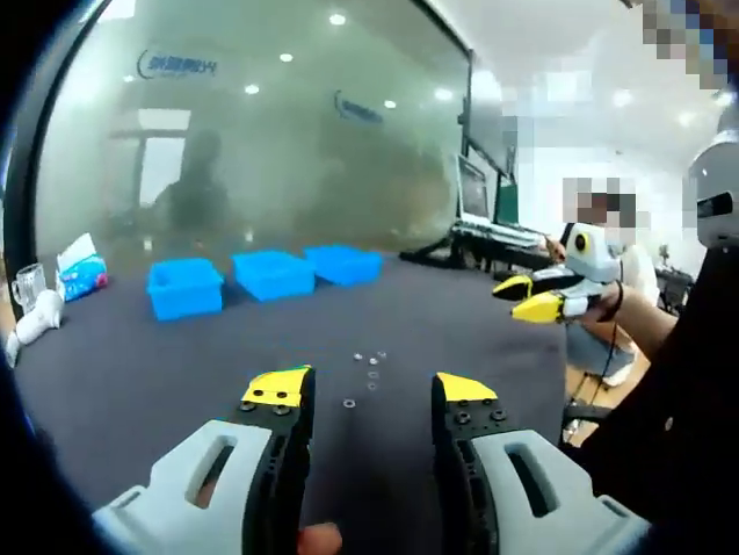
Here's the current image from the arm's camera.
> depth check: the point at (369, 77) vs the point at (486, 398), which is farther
point at (369, 77)
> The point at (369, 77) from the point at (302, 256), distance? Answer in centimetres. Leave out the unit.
70.7
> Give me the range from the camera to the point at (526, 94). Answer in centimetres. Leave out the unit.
110.2
